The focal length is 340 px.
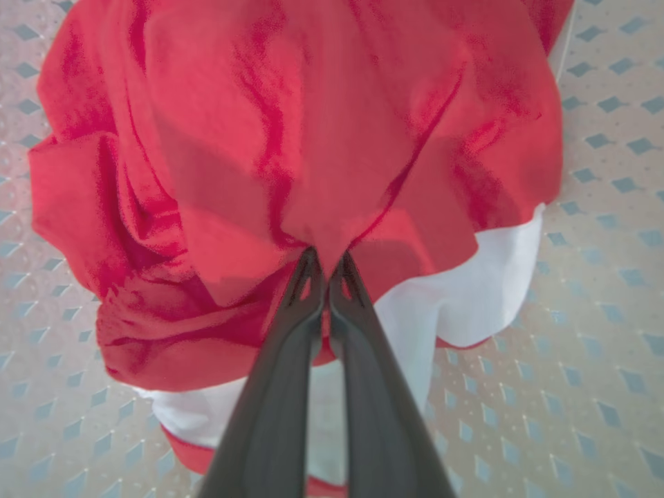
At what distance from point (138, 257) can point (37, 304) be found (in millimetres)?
43

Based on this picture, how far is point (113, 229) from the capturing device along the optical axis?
0.391ft

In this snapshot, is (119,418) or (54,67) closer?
(54,67)

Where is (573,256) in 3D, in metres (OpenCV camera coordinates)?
(0.091, 0.003, 0.130)

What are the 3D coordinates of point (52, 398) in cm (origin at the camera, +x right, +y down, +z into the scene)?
(-10.4, 5.6, 11.9)

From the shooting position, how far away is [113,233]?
0.391ft

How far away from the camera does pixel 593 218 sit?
12.4 cm

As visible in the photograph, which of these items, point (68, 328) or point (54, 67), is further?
point (68, 328)

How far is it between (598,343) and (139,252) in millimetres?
165

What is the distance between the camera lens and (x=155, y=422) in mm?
140

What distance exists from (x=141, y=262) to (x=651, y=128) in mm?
180

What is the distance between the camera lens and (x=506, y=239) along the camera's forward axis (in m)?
0.129

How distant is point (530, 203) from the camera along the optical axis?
12.7 centimetres

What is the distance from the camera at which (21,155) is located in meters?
0.109

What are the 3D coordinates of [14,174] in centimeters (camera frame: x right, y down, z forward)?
(-11.1, -2.6, 10.9)

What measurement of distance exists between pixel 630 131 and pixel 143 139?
16.3cm

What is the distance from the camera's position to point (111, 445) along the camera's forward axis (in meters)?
0.125

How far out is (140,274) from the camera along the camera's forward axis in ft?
0.399

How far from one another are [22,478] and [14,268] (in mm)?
70

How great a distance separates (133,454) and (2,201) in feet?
0.343
